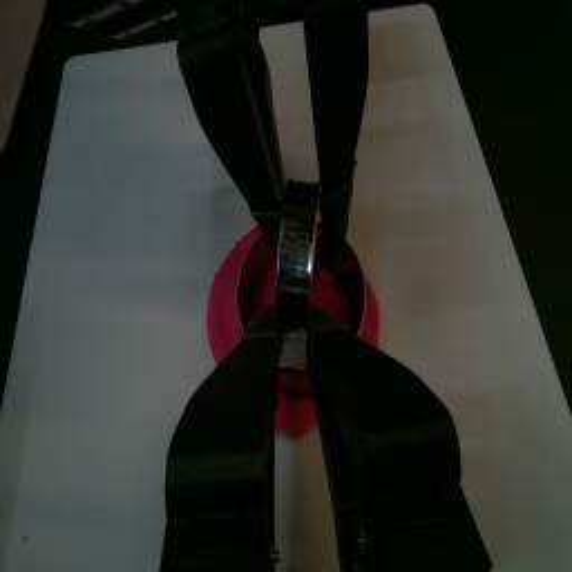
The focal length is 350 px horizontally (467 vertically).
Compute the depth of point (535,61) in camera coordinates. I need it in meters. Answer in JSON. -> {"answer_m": 0.193}
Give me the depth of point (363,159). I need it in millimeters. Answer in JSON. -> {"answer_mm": 177}
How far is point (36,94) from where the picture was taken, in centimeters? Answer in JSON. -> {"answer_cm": 19.3}
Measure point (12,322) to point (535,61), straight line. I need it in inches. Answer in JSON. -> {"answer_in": 11.4}
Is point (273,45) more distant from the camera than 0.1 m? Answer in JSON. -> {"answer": true}
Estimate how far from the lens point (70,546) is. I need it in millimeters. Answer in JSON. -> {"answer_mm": 134}
